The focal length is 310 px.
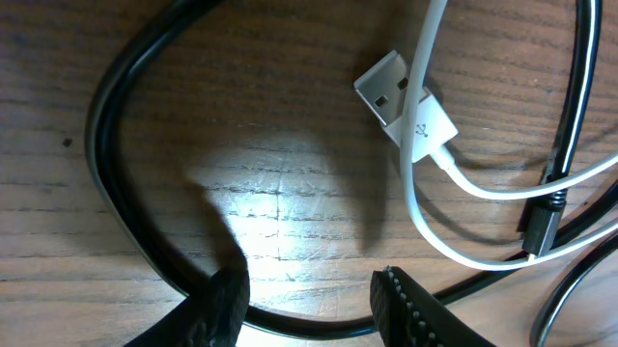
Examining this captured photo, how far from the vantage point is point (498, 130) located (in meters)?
0.09

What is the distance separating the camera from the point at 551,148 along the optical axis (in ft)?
0.33

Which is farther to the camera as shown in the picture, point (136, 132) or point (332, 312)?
point (332, 312)

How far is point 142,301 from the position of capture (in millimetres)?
92

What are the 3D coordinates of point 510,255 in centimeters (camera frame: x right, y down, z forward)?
(8.2, 3.4, 12.8)

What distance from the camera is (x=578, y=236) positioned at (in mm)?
132

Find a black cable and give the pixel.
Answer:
[107, 173]

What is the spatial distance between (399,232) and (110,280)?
3.41 inches

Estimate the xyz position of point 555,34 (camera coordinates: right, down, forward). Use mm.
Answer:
(62, -35, 78)

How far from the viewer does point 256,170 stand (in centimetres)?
7.8

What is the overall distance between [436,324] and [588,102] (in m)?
0.08

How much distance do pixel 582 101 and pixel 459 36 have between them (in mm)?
48

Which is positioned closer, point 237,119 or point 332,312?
point 237,119

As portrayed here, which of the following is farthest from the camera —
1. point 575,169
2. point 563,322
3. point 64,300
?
point 563,322

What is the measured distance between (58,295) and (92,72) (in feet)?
0.21

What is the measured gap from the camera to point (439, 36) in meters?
0.07

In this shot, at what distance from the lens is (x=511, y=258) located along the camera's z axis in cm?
12.9

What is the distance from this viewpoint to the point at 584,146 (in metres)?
0.10
